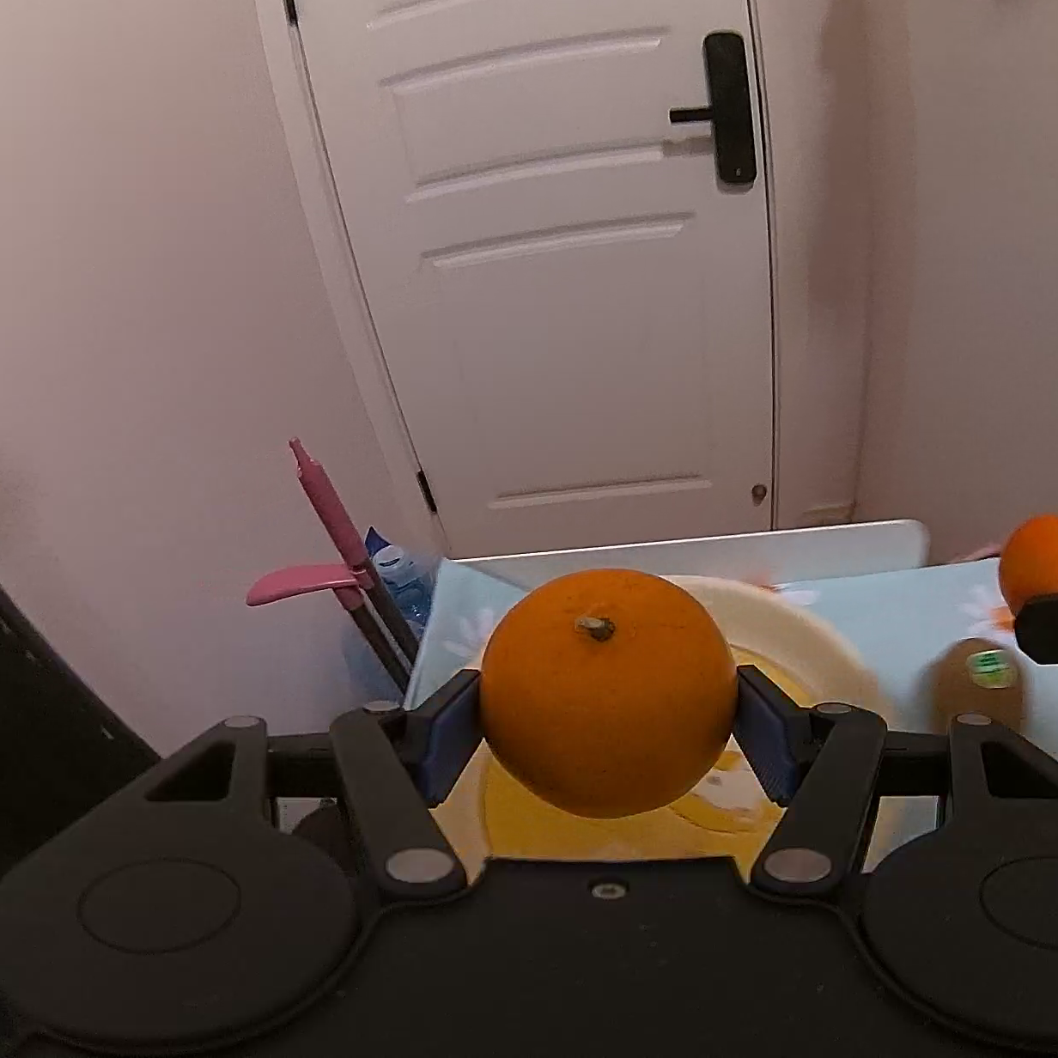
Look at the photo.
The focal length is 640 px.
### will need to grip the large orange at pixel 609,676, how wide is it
5.5 cm wide.

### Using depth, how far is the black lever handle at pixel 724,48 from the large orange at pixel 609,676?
About 106.9 cm apart.

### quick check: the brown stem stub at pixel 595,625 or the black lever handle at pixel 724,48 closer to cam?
The brown stem stub.

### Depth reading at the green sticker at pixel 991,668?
About 24.8 cm from the camera.

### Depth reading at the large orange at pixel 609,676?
Somewhere near 12.6 cm.

